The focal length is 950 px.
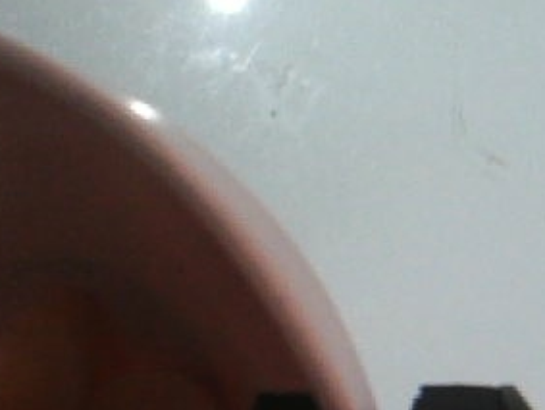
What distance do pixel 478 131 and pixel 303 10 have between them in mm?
85

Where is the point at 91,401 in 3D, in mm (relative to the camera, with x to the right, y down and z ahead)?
(-28, 31, 154)

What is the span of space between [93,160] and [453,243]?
0.806 feet

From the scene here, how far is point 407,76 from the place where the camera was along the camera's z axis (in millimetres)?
377

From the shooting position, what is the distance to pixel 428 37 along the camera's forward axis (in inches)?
15.11

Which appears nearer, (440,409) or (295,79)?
(440,409)

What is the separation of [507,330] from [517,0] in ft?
0.464

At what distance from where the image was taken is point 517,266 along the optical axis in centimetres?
36.6

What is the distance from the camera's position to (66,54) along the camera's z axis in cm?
35.0

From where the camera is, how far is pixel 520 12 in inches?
15.59

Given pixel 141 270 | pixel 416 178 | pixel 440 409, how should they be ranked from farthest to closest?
pixel 416 178
pixel 141 270
pixel 440 409

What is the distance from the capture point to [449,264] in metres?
0.360

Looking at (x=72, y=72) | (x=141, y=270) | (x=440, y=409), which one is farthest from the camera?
(x=72, y=72)

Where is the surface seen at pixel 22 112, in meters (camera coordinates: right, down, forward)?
(-0.033, -0.012, 0.131)

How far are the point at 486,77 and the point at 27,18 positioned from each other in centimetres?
17.8

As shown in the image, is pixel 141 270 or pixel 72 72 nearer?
pixel 141 270

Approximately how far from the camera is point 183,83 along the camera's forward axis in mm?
357

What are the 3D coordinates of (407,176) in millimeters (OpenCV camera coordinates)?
(52, -11, 366)

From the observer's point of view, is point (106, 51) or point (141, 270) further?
point (106, 51)

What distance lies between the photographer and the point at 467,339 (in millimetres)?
353

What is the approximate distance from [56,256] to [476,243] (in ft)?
0.797

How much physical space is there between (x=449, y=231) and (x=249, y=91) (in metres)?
0.094

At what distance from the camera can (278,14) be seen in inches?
14.66
